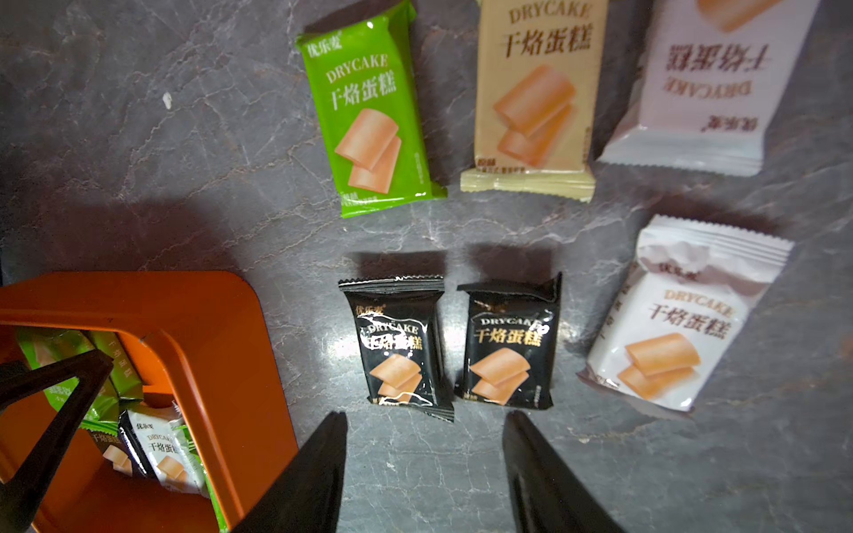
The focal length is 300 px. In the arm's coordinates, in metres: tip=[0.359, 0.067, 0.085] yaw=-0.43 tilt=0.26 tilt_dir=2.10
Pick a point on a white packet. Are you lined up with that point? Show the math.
White packet: at (718, 60)
Going straight down, the gripper lands at: (452, 314)
Offset right in the image ≈ 0.087 m
Offset up in the image ≈ 0.107 m
Image right, in the arm's axes = (cos(yaw), sin(yaw)) = (cos(-0.43), sin(-0.43)) = (0.909, -0.417)
Image up, in the arm's axes = (-sin(yaw), cos(yaw)) = (0.417, 0.909)
Move = offset right · image right + offset up · image up = 0.087 · (0.909, -0.417) + 0.107 · (0.417, 0.909) = (0.124, 0.061) m
Goal = tip + move = (0.359, 0.067) + (0.124, 0.061) = (0.483, 0.128) m
Distance to move = √(0.124² + 0.061²) = 0.138 m
Lined up (within 0.02 m)? 0.138 ≥ 0.02, so no
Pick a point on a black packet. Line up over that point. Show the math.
Black packet: at (392, 304)
Going straight down, the gripper lands at: (452, 314)
Offset right in the image ≈ -0.030 m
Offset up in the image ≈ 0.010 m
Image right, in the arm's axes = (cos(yaw), sin(yaw)) = (cos(-0.43), sin(-0.43)) = (0.909, -0.417)
Image up, in the arm's axes = (-sin(yaw), cos(yaw)) = (0.417, 0.909)
Move = offset right · image right + offset up · image up = -0.030 · (0.909, -0.417) + 0.010 · (0.417, 0.909) = (-0.023, 0.022) m
Goal = tip + move = (0.359, 0.067) + (-0.023, 0.022) = (0.336, 0.089) m
Distance to move = √((-0.023)² + 0.022²) = 0.032 m
Lined up before the move (within 0.02 m)? 0.032 ≥ 0.02, so no
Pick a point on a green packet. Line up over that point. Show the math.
Green packet: at (360, 71)
Going straight down, the gripper lands at: (452, 314)
Offset right in the image ≈ -0.041 m
Offset up in the image ≈ 0.108 m
Image right, in the arm's axes = (cos(yaw), sin(yaw)) = (cos(-0.43), sin(-0.43)) = (0.909, -0.417)
Image up, in the arm's axes = (-sin(yaw), cos(yaw)) = (0.417, 0.909)
Move = offset right · image right + offset up · image up = -0.041 · (0.909, -0.417) + 0.108 · (0.417, 0.909) = (0.008, 0.115) m
Goal = tip + move = (0.359, 0.067) + (0.008, 0.115) = (0.367, 0.182) m
Distance to move = √(0.008² + 0.115²) = 0.115 m
Lined up before the move (within 0.02 m)? 0.115 ≥ 0.02, so no
